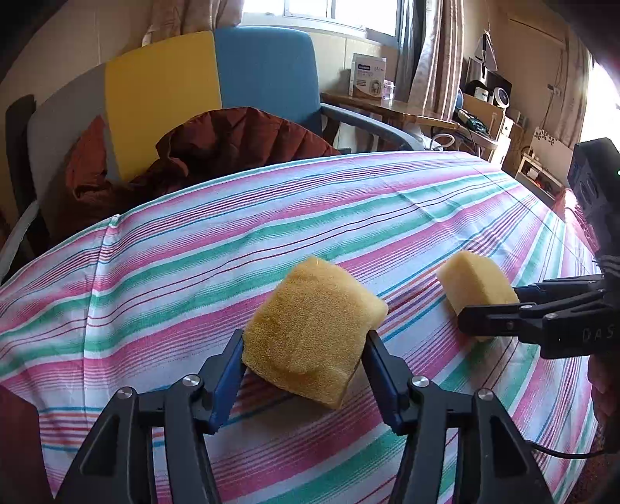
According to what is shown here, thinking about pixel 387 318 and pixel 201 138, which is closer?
pixel 387 318

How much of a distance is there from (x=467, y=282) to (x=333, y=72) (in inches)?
51.21

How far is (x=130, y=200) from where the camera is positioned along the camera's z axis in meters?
0.387

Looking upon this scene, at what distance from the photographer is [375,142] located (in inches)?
55.29

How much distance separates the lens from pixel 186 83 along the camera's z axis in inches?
19.39

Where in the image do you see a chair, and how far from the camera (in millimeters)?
[162, 97], 481 millimeters

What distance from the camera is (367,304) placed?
0.116m

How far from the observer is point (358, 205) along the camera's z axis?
0.802 feet

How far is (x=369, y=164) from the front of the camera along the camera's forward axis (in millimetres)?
326

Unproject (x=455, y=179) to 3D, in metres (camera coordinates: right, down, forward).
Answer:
(0.267, -0.161, 0.336)

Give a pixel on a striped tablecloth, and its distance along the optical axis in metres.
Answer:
[193, 271], 0.169 metres

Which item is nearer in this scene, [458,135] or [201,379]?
[201,379]

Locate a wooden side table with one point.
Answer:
(387,104)

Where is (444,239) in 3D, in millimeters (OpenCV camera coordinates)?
(146, -32, 216)

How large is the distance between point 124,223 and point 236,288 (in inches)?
7.27

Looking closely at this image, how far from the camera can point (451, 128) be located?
2.721 ft

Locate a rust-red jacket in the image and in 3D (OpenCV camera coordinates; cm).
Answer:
(232, 143), at (-13.6, -23.8, 38.7)

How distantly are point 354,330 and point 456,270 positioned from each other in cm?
9.4

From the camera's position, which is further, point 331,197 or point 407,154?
point 407,154

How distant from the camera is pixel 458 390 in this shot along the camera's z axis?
0.370ft

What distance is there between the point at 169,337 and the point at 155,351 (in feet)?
0.044
